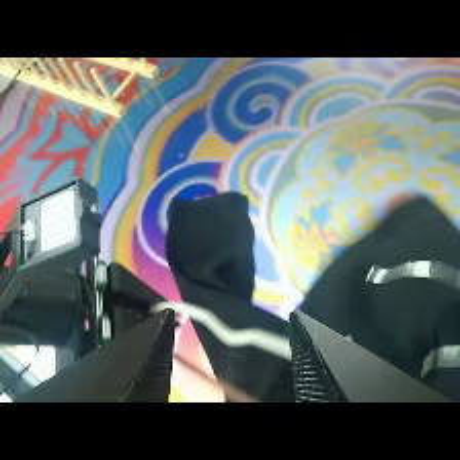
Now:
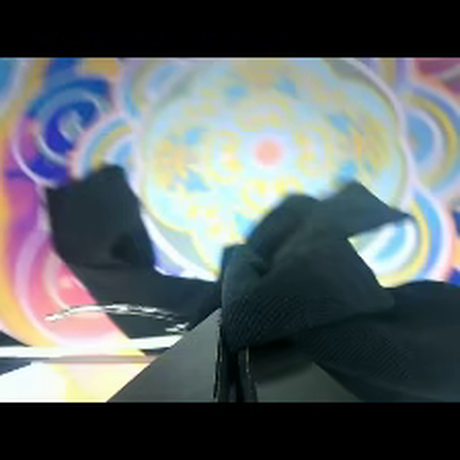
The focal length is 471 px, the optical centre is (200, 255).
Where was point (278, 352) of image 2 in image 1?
on the gripper
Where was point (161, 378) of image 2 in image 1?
on the gripper
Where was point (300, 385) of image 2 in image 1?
on the gripper
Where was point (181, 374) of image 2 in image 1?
on the gripper
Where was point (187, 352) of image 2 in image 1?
on the gripper
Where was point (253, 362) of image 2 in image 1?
on the gripper
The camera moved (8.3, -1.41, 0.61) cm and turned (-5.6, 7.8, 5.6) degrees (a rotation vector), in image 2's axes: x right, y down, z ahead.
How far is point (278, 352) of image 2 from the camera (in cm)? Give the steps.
Match in image 1: it moves with the camera, so can't triangulate
Depth ≈ 12.5 cm
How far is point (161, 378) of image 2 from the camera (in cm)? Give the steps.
Match in image 1: it moves with the camera, so can't triangulate
Depth ≈ 11.1 cm
